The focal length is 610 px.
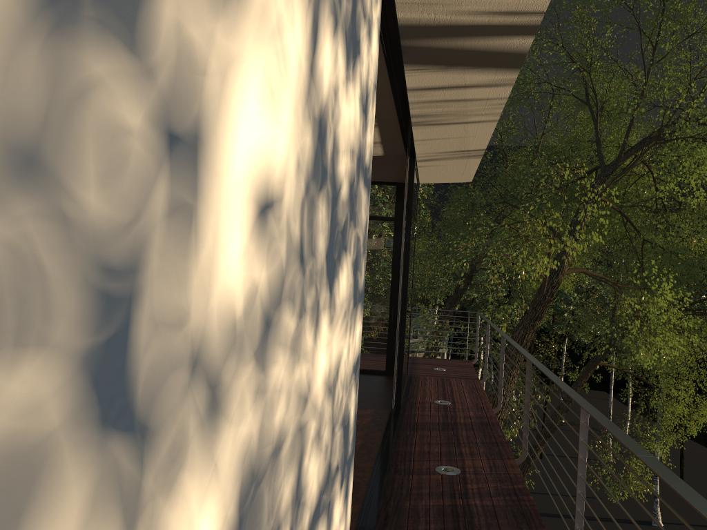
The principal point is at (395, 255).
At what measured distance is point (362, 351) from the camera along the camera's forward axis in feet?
25.7

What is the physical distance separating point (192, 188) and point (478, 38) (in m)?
3.16

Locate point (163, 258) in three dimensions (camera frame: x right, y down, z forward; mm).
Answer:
(-78, 1, 205)

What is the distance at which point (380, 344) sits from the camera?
25.7 ft

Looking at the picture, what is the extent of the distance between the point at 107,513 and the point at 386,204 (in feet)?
25.4

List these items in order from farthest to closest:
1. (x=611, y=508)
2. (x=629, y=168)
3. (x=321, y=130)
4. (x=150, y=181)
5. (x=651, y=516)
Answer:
(x=611, y=508) → (x=629, y=168) → (x=651, y=516) → (x=321, y=130) → (x=150, y=181)

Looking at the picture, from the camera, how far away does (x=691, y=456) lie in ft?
149

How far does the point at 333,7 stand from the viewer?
482 mm

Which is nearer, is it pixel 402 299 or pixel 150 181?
pixel 150 181

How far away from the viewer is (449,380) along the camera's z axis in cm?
767

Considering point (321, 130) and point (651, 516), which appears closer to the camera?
point (321, 130)

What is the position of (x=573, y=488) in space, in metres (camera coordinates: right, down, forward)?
(10.06, 13.25, 34.68)

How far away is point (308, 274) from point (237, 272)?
163 mm

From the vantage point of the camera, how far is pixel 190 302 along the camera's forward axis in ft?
0.75

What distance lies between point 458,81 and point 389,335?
14.9 feet

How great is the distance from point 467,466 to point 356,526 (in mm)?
1316

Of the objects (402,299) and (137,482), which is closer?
(137,482)

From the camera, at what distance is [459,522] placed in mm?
3304

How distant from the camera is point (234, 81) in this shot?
264 millimetres

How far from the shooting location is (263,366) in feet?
1.10

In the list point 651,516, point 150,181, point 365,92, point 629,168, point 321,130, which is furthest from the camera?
point 629,168

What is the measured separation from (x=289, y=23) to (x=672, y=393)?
63.0ft

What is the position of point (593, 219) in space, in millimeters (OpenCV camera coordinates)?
(4832, -884, 14948)
